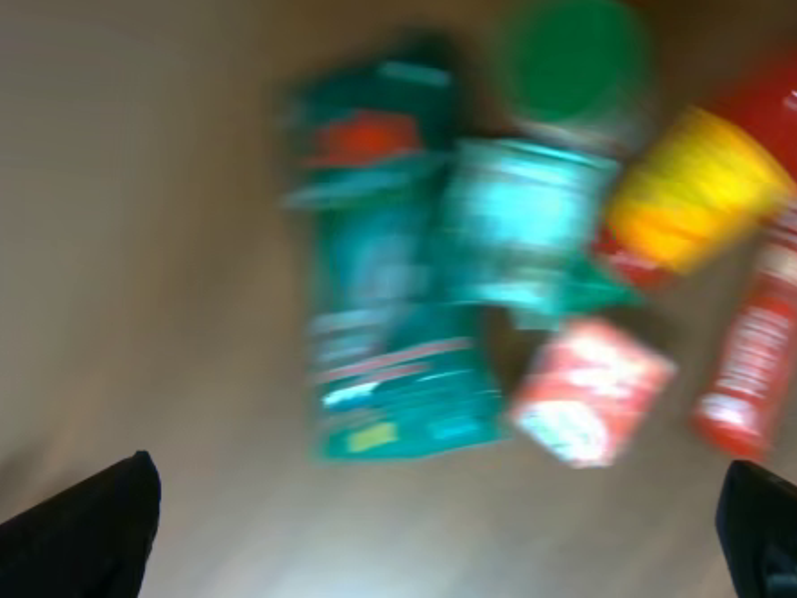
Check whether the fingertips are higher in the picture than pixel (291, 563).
Yes.
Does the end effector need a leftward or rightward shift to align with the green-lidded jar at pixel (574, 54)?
Right.
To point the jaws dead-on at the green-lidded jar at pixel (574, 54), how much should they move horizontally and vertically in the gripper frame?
Right by 71mm and up by 49mm.
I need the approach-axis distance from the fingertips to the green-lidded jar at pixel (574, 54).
260mm.
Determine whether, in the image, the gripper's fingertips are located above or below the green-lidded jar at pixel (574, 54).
Below.
